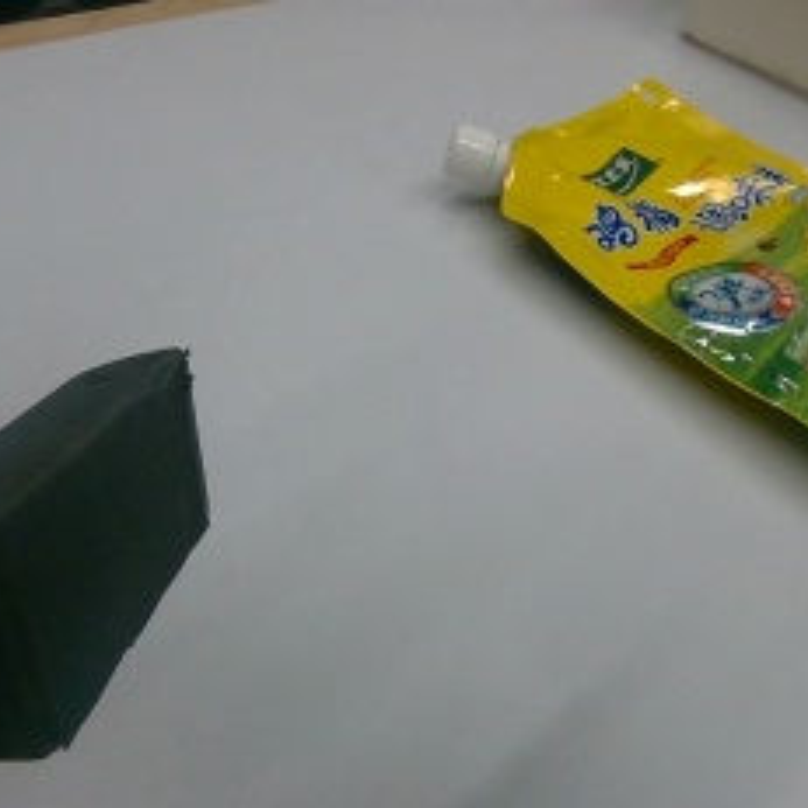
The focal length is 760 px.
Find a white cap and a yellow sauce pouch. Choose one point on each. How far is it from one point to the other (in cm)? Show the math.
White cap: at (477, 166), depth ≈ 27.4 cm
Yellow sauce pouch: at (760, 264), depth ≈ 25.7 cm
Gap across the image ≈ 10.4 cm
Depth gap = 27.4 - 25.7 = 1.7 cm
Straight-line distance = √(gap across the image² + depth gap²) = √(10.4² + 1.7²) = 10.5 cm
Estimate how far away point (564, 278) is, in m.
0.27
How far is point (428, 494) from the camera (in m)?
0.20
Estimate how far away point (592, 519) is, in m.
0.20
